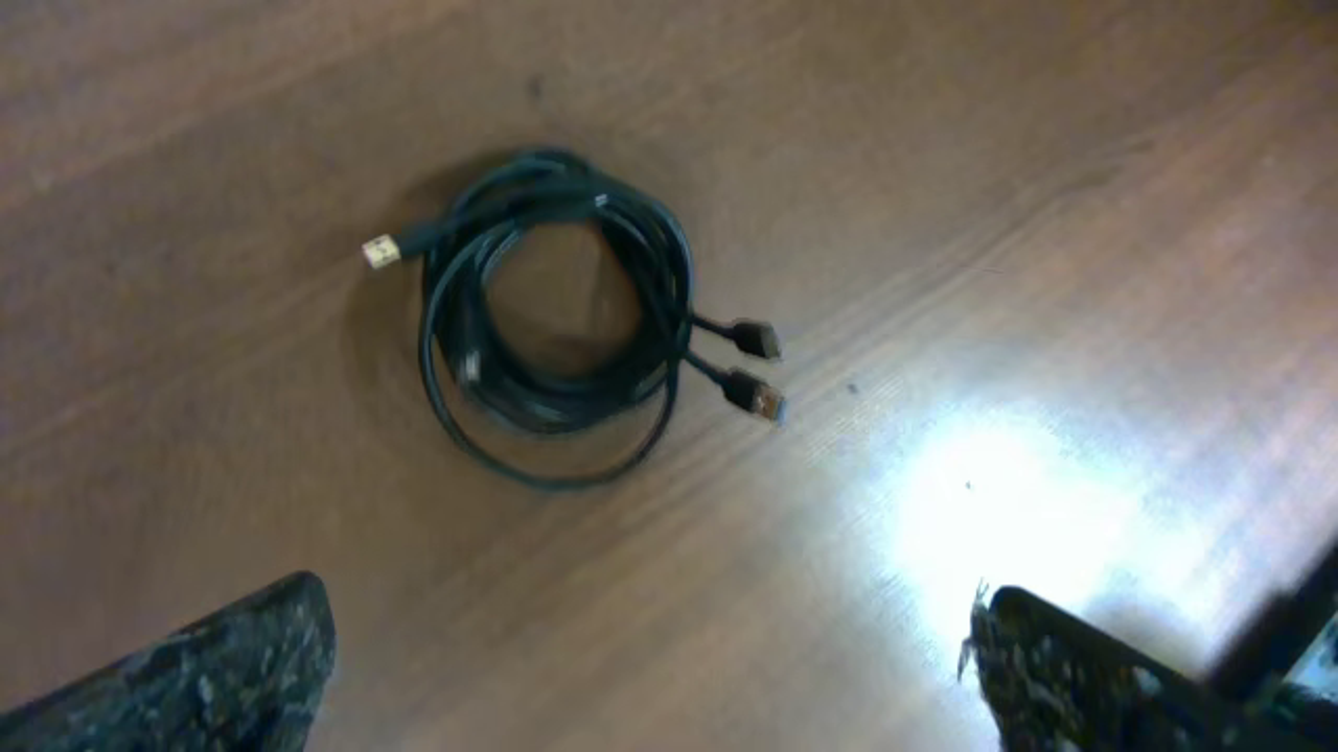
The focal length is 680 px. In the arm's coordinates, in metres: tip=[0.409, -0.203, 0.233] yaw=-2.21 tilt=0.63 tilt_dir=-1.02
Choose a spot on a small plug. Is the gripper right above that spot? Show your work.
Small plug: pixel (749, 393)
Where the gripper would land: (535, 506)
Error right in the image ≈ 0.092 m
Error up in the image ≈ 0.054 m
Image right, in the arm's axes = (cos(yaw), sin(yaw)) = (cos(-2.21), sin(-2.21)) = (-0.597, -0.803)
Image up, in the arm's axes = (-sin(yaw), cos(yaw)) = (0.803, -0.597)
Move = error right × image right + error up × image up = 0.092 × (-0.597, -0.803) + 0.054 × (0.803, -0.597) = (-0.012, -0.106) m
Target = tip + move = (0.409, -0.203) + (-0.012, -0.106) = (0.397, -0.309) m
Length of the move = √((-0.012)² + (-0.106)²) = 0.107 m
Lined up (within 0.02 m)? 0.107 ≥ 0.02, so no
